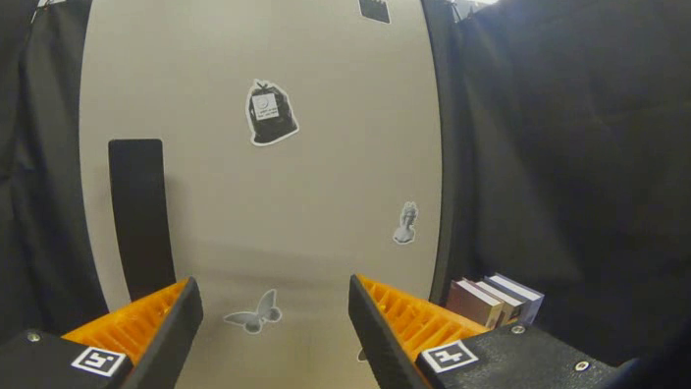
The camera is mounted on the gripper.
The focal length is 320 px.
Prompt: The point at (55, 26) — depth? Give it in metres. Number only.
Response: 0.635

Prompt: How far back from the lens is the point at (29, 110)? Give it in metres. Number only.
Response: 0.607

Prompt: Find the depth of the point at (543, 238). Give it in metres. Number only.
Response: 0.967

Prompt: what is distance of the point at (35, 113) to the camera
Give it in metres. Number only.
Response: 0.622

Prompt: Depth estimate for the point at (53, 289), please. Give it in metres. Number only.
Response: 0.636

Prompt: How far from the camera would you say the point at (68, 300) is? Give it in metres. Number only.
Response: 0.662

